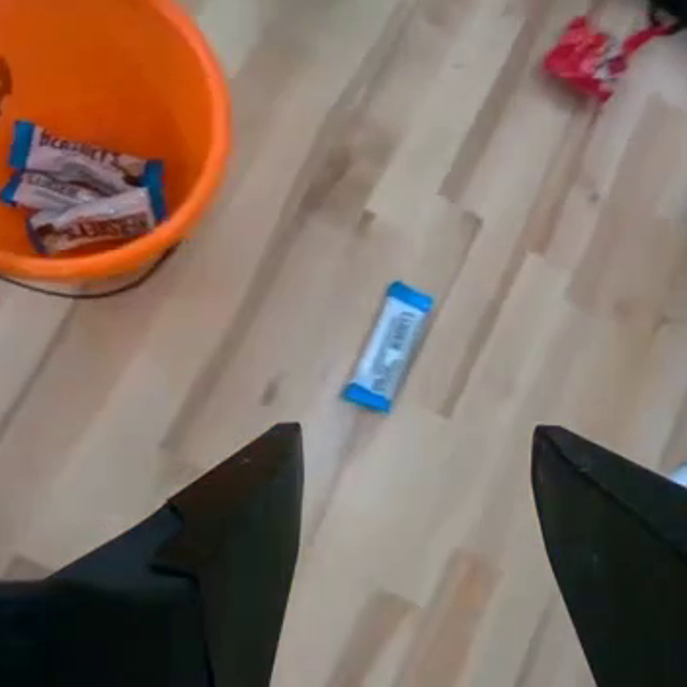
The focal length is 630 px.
The distance from the fingertips to the orange pail at column 36, row 120 is 15.6 in.
The distance from the fingertips to the blue-and-white bar at column 387, row 346 is 13.7 in.
